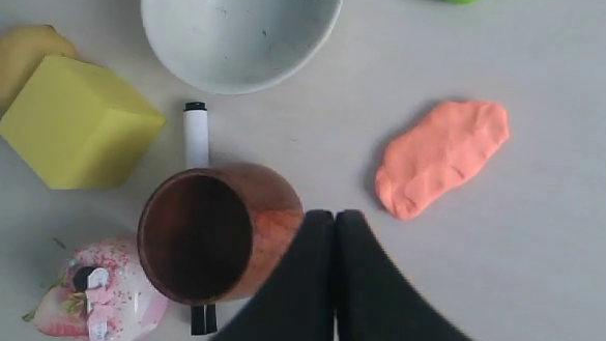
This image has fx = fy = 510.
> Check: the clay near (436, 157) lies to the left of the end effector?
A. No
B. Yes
A
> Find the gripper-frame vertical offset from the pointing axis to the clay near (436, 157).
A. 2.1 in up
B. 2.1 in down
B
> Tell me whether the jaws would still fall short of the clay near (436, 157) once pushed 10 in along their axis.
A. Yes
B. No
B
